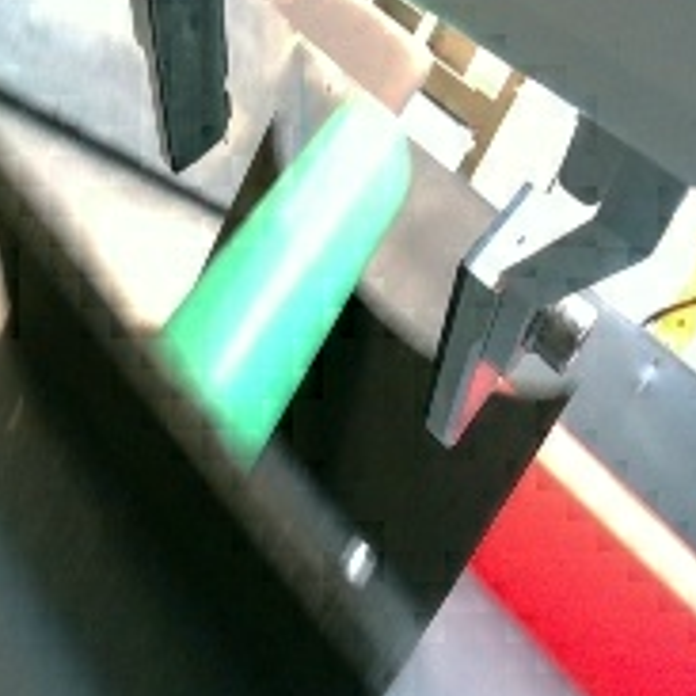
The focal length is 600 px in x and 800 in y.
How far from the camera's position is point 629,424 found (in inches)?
22.05

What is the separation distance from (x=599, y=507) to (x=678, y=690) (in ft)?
0.19

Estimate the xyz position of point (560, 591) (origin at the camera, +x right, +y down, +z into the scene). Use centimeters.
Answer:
(8.8, 7.7, 25.6)

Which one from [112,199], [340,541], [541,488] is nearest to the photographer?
[340,541]

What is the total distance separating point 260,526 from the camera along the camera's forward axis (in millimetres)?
96

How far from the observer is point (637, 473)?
1.804ft

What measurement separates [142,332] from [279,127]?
0.383ft

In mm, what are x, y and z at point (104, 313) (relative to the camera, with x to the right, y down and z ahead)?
(-45, -5, 107)

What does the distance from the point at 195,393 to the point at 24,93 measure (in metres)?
0.27

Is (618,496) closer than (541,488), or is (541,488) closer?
(541,488)

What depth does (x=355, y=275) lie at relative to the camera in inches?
6.50

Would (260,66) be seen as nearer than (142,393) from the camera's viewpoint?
No

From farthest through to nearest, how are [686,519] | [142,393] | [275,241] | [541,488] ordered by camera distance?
[686,519], [541,488], [275,241], [142,393]

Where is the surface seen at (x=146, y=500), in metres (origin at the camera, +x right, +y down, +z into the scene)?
(-0.044, 0.025, 0.125)

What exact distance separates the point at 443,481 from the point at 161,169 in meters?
0.31

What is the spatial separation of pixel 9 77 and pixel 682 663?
371 millimetres

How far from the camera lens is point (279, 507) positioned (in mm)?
97

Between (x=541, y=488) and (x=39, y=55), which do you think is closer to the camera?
(x=541, y=488)

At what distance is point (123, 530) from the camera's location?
12.6 centimetres

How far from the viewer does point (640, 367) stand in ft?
1.86

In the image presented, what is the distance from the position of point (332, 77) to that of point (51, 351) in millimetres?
608

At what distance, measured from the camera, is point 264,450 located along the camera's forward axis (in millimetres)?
191

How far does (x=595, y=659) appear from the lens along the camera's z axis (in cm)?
25.2
